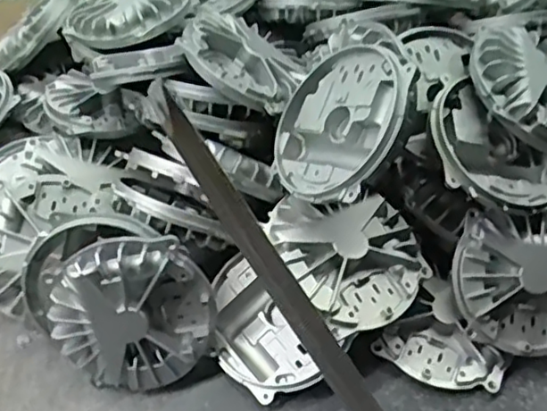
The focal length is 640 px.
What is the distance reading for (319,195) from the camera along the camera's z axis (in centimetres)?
40.4

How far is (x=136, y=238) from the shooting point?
418 mm

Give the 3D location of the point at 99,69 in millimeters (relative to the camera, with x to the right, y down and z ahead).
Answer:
(-136, -107, 510)

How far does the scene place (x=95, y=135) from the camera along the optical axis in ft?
1.788

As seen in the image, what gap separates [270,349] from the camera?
1.473 feet

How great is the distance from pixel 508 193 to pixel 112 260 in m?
0.264

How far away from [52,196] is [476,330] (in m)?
0.329

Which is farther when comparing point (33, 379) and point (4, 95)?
point (4, 95)

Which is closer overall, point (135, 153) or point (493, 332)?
point (493, 332)

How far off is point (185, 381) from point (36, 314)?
113 millimetres

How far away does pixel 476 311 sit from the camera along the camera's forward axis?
439 mm

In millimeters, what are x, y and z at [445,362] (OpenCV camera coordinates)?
(126, 115, 462)

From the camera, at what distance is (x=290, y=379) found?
0.438 meters

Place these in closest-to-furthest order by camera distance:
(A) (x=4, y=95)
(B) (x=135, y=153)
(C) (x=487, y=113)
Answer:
1. (C) (x=487, y=113)
2. (B) (x=135, y=153)
3. (A) (x=4, y=95)

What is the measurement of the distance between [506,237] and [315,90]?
6.58 inches

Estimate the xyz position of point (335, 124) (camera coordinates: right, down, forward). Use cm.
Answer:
(4.2, -5.4, 42.3)

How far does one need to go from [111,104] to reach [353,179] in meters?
0.278

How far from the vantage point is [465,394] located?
0.451 metres

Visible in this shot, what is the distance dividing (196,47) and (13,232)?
0.190m

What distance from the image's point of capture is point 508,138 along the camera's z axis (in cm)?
44.2

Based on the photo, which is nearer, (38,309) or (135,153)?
(38,309)

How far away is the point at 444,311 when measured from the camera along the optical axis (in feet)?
1.540

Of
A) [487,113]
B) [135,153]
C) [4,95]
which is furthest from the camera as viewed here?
[4,95]
